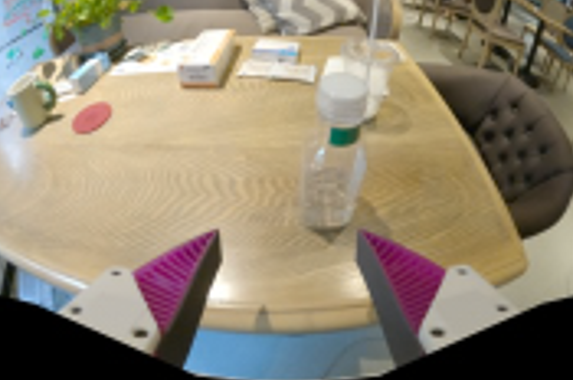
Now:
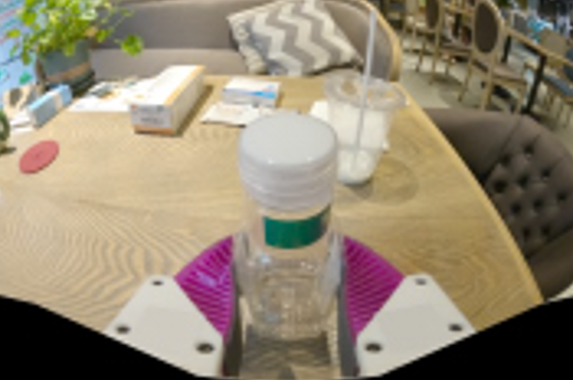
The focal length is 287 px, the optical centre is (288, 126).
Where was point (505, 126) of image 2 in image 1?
[494, 83]
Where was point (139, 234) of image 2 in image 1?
[205, 163]
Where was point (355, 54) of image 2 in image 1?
[358, 12]
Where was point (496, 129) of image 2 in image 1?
[485, 85]
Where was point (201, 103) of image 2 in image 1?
[234, 61]
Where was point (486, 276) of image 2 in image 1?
[463, 192]
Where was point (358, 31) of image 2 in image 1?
out of view
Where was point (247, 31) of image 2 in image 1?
out of view
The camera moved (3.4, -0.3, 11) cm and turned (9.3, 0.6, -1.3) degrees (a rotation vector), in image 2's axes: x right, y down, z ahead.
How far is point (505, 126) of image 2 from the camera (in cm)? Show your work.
In image 1: (494, 83)
Lens distortion: too large to triangulate
Depth by eye ≈ 64.0 cm
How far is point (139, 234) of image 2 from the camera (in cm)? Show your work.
In image 1: (205, 163)
Lens distortion: too large to triangulate
Depth by eye ≈ 24.3 cm
